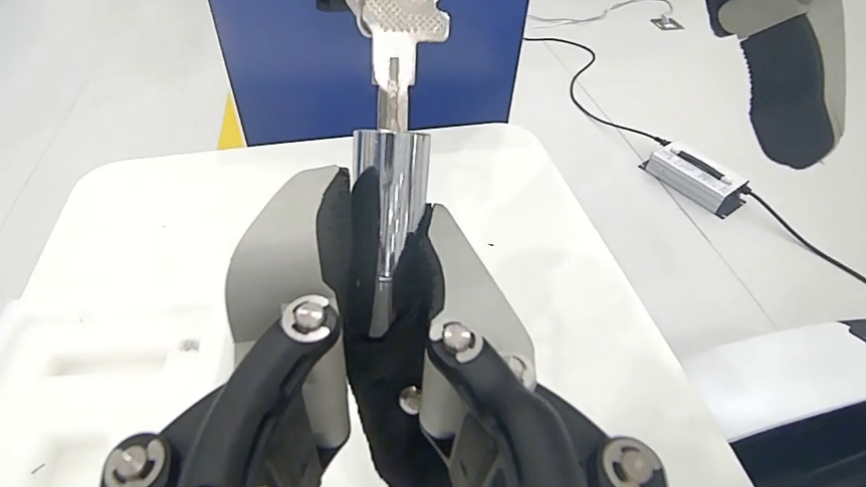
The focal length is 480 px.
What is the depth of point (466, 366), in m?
0.08
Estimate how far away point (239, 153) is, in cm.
63.2
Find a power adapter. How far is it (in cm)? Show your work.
Location: (676, 165)
Edges: (655, 150), (742, 204)
Apparent size = sqrt((742 - 655)^2 + (204 - 150)^2) = 102 px
Actual size ≈ 28.5 cm
Distance = focal length * actual size / apparent size = 480 * 28.5 / 102 = 134.1 cm
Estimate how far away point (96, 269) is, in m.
0.49
